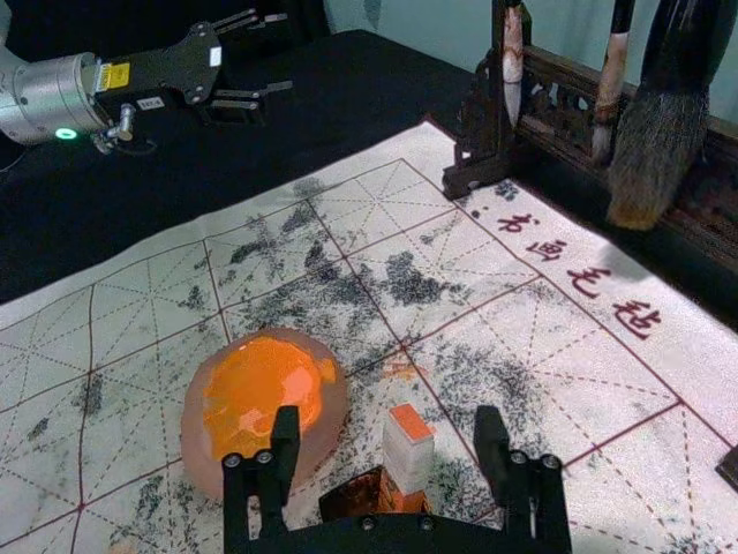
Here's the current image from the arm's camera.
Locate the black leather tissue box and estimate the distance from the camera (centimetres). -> Black leather tissue box not found.
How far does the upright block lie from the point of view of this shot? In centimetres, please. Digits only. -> 15.1
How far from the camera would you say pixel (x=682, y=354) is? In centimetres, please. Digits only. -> 22.7
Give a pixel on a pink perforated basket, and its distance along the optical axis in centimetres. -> Not in the image.
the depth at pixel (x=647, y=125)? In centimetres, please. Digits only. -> 18.3
